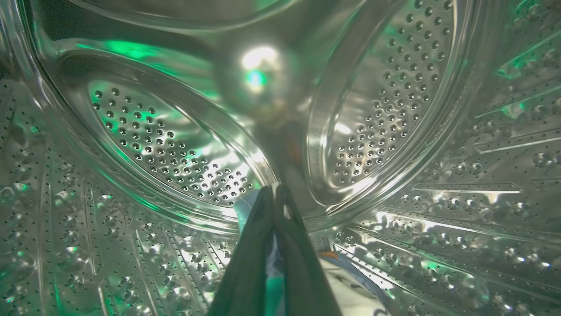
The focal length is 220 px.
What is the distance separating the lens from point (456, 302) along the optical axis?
168mm

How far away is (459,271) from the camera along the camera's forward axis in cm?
17.8

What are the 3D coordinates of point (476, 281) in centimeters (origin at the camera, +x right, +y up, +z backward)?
(15.9, -10.3, -16.4)

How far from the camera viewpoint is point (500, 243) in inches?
6.41

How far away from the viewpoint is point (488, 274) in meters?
0.16

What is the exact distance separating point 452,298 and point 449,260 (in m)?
0.03

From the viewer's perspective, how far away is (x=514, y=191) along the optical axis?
0.17m

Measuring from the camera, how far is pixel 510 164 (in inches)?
6.80

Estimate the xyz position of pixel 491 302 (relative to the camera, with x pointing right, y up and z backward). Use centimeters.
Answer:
(15.9, -11.1, -15.0)

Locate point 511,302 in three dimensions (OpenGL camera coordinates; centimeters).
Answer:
(16.5, -10.5, -14.0)

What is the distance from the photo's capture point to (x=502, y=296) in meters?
0.15

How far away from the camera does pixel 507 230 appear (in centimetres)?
16.3
